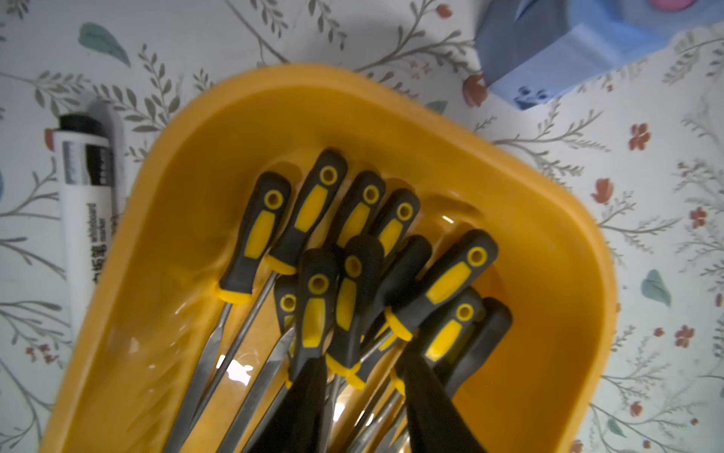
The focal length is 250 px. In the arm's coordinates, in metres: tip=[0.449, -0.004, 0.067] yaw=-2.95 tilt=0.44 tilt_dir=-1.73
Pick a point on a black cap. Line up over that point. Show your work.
Black cap: pixel (74, 121)
Where the gripper would land: (356, 350)
Gap right in the picture ≈ -0.118 m
Gap up in the picture ≈ 0.092 m
Picture right, in the arm's axes = (cos(yaw), sin(yaw)) = (cos(-2.95), sin(-2.95)) = (-0.982, -0.190)
Picture up, in the arm's axes = (-sin(yaw), cos(yaw)) = (0.190, -0.982)
Move = gap right × picture right + gap up × picture up = -0.118 × (-0.982, -0.190) + 0.092 × (0.190, -0.982) = (0.133, -0.068) m
New position = tip + move = (0.449, -0.004) + (0.133, -0.068) = (0.582, -0.072) m
Length of the move = √(0.133² + (-0.068)²) = 0.149 m
Lined up already (within 0.02 m)? 0.149 ≥ 0.02, so no
